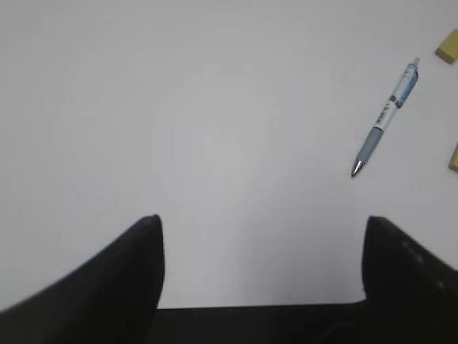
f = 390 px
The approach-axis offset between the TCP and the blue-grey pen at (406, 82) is 29.6 cm.
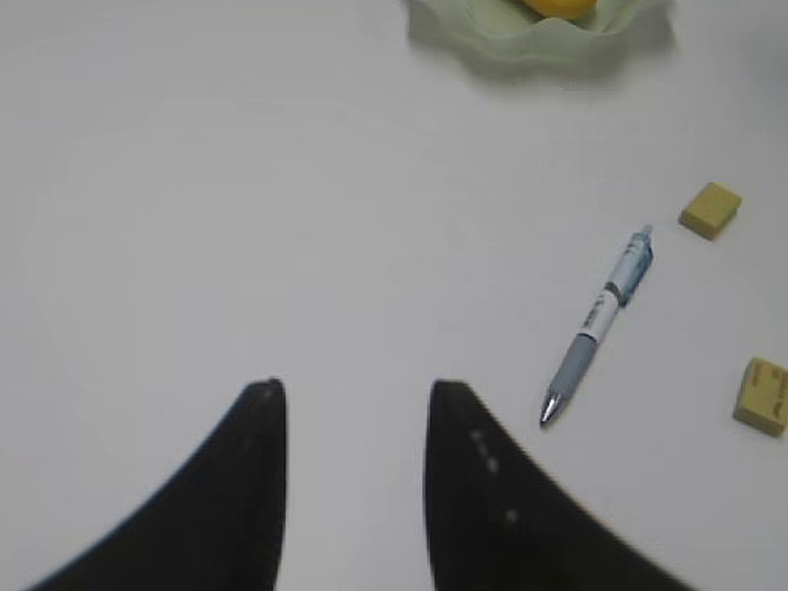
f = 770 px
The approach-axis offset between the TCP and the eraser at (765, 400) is 22.2 cm.
